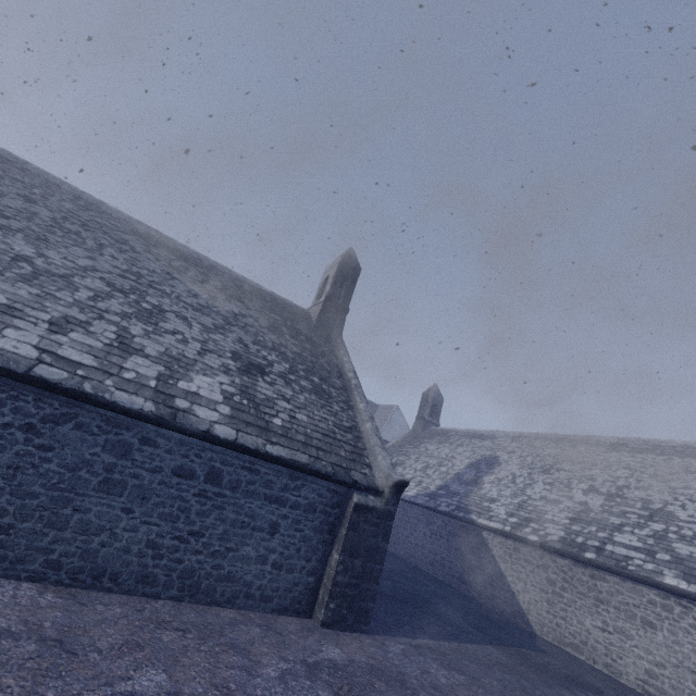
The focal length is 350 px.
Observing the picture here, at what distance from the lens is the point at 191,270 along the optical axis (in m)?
12.2

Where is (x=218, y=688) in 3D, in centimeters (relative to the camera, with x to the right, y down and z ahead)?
(-165, 434, 443)

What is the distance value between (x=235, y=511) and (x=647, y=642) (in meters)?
12.3

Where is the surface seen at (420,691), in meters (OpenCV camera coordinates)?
(1.24, 5.88, 5.96)

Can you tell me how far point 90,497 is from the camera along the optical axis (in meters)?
5.90

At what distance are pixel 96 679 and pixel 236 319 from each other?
8.59 metres

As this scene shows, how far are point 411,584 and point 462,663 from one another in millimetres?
6107

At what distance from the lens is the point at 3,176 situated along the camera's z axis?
33.1 feet

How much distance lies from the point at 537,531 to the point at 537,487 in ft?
10.3

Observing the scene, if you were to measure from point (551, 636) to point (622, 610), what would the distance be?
2.58 m

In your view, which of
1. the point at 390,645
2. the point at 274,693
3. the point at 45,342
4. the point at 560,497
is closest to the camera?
the point at 274,693

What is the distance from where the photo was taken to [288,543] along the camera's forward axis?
739 centimetres

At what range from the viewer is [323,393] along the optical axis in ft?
34.9

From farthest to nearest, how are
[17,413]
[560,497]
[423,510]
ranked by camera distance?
[423,510]
[560,497]
[17,413]

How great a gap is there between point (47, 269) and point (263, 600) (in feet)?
28.1

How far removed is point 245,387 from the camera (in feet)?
28.3

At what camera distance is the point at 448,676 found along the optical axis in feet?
22.4

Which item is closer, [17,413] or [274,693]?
[274,693]

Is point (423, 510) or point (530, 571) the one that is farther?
point (423, 510)

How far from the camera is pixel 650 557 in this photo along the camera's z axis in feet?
36.0

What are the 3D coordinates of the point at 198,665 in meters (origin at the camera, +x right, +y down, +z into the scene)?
(-2.04, 4.33, 4.76)

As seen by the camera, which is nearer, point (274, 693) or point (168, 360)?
point (274, 693)

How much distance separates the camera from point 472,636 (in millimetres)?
9664
